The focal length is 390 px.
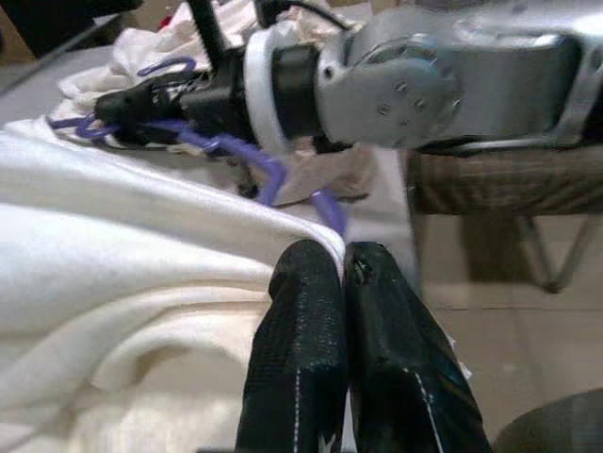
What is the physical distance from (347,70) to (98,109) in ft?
0.966

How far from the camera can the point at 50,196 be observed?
105 millimetres

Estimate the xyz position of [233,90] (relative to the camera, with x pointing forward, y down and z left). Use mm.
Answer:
(206, -74, 38)

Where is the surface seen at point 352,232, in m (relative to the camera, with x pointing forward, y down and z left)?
(0.299, 0.005, -0.039)

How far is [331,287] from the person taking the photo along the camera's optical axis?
0.073 metres

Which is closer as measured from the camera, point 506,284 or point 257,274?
point 257,274

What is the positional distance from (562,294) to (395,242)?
0.925m

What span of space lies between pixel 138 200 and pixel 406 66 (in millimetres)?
120

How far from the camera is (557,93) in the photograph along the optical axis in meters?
0.160

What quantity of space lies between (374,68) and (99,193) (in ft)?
0.400

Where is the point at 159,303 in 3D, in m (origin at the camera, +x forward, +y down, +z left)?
(0.104, 0.021, 0.039)

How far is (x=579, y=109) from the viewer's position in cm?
16.0

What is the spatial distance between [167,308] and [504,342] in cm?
100.1

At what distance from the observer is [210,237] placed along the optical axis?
0.334 ft

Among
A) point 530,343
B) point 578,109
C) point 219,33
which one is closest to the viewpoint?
point 578,109

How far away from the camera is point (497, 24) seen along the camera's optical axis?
0.505 ft

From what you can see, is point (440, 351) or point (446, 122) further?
point (446, 122)

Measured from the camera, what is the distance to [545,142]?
0.576 ft

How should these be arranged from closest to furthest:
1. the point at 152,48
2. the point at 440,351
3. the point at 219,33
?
1. the point at 440,351
2. the point at 219,33
3. the point at 152,48

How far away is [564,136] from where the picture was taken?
0.169m

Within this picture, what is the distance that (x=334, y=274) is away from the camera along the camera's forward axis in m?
0.080

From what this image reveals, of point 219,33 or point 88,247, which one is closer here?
point 88,247

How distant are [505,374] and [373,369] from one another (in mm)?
987
